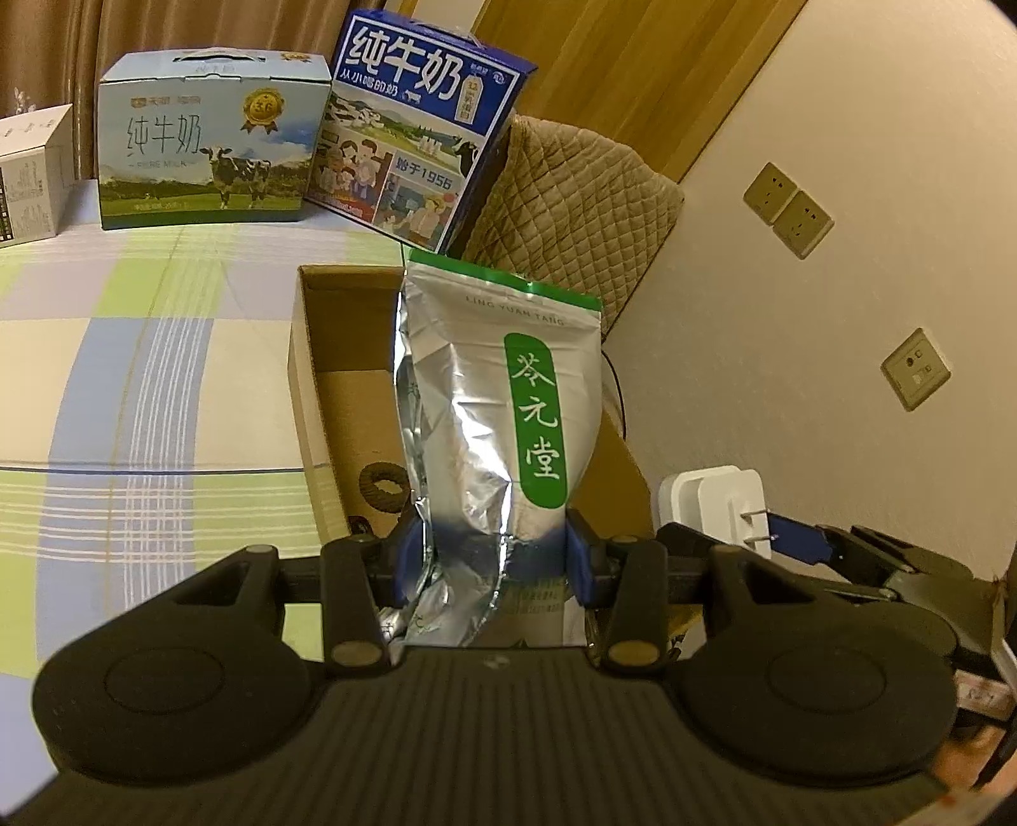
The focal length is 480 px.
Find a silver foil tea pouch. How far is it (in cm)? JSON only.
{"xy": [496, 354], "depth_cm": 15.1}
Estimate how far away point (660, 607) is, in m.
0.073
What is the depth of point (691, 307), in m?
0.834
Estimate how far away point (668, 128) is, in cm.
69.9
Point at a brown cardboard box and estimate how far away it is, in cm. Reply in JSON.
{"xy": [344, 314], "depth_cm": 38.2}
